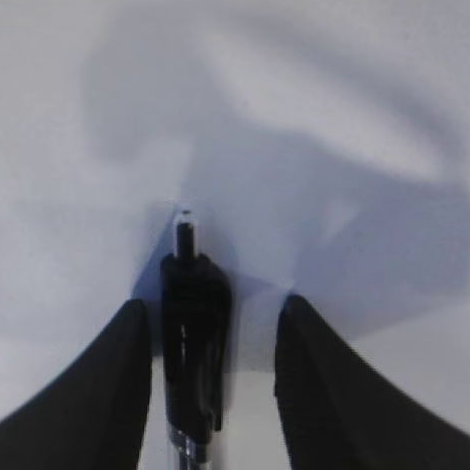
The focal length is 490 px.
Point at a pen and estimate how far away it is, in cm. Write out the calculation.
Location: (196, 288)
Opposite edges: (163, 340), (225, 339)
Span in the image = sqrt((225 - 163)^2 + (340 - 339)^2) = 62 px
True span: about 1.4 cm
Distance from the camera = focal length * true span / span in the image = 490 * 1.4 / 62 = 11.1 cm
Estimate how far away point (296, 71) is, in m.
0.096
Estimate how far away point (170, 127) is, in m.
0.102
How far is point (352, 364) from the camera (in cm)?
8.6
